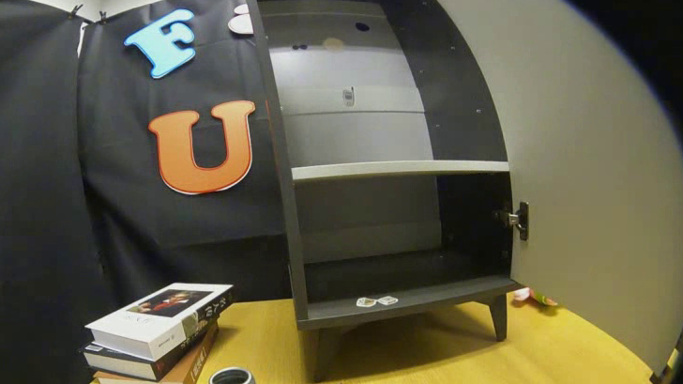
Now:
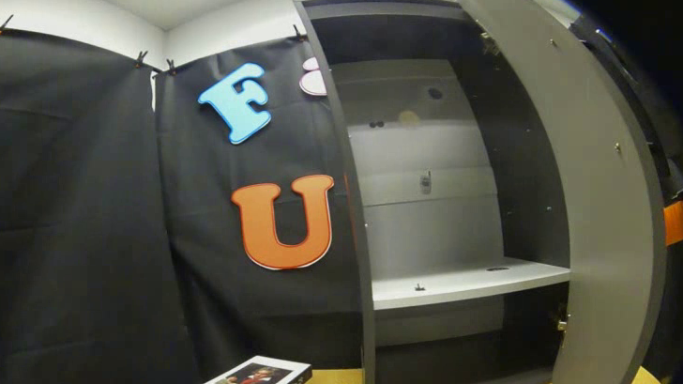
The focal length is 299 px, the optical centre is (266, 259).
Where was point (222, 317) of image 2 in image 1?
[137, 248]
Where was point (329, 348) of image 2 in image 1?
[254, 274]
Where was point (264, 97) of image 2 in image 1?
[190, 36]
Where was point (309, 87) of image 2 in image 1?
[237, 27]
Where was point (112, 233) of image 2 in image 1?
[25, 168]
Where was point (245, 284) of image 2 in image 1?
[161, 212]
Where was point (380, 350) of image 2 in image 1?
[309, 266]
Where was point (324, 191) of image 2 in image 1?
[244, 115]
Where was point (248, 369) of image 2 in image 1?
[163, 295]
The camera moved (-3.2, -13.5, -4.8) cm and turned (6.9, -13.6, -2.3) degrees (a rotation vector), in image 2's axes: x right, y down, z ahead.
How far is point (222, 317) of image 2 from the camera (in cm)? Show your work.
In image 1: (137, 248)
Lens distortion: too large to triangulate
Depth ≈ 94.2 cm
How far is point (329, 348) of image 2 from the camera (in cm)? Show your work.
In image 1: (254, 274)
Lens distortion: too large to triangulate
Depth ≈ 81.7 cm
